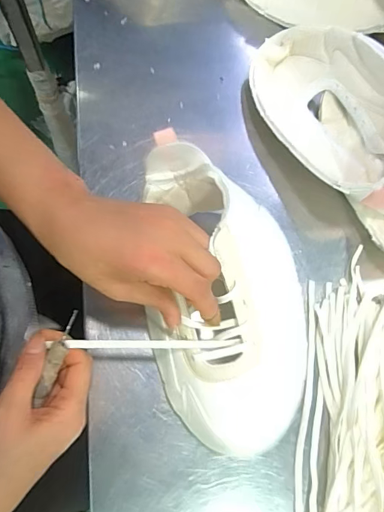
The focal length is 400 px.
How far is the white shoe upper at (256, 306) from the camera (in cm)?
33.2
